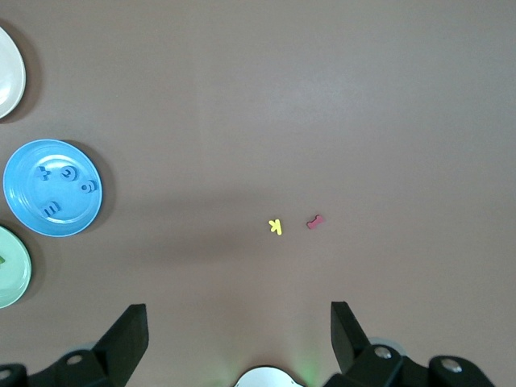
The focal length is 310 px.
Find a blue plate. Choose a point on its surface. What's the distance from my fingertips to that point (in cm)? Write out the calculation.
Where the fingertips would meet: at (239, 308), depth ≈ 16.4 cm
Blue plate: at (52, 187), depth ≈ 63.7 cm
Forward = object depth − fingertip depth = 63.7 − 16.4 = 47.3 cm
Right of the fingertips ≈ -41.6 cm
Down from the fingertips ≈ -7.5 cm
Total distance = √(forward² + right² + down²) = √(47.3² + (-41.6)² + (-7.5)²) = 63.4 cm
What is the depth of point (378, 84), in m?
0.597
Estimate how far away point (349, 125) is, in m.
0.612
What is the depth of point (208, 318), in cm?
69.4
